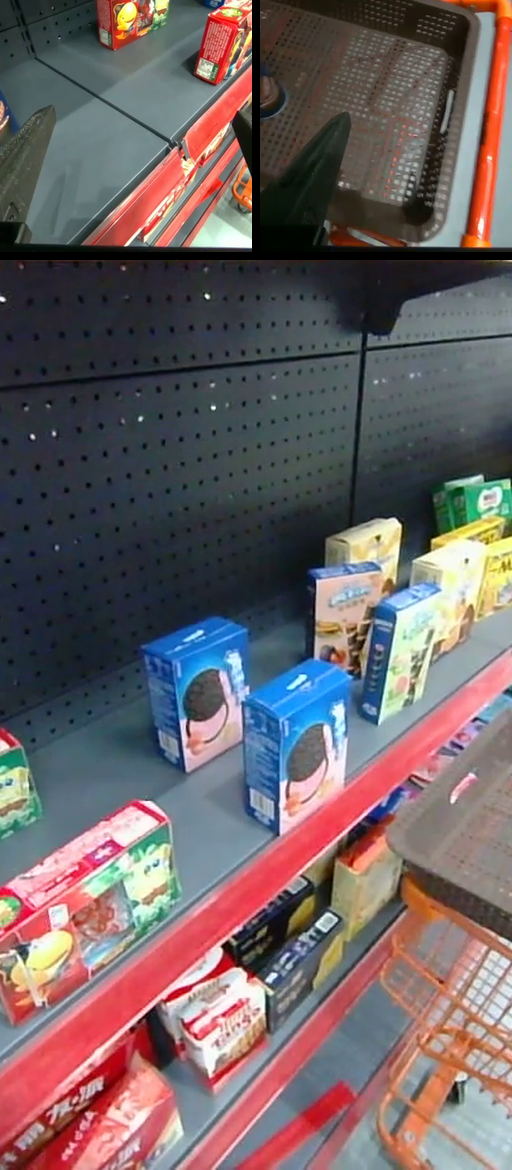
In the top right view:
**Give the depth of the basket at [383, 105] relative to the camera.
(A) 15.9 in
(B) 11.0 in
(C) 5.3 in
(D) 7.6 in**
(A)

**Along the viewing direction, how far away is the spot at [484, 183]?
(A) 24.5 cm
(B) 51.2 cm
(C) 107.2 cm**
(A)

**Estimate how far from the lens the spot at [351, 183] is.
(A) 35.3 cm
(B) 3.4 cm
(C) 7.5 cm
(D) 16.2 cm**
(A)

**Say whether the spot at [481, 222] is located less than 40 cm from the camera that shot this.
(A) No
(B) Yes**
(B)

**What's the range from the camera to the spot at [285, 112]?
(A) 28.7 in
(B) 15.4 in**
(B)

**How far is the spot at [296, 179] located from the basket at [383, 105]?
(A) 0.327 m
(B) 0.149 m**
(A)

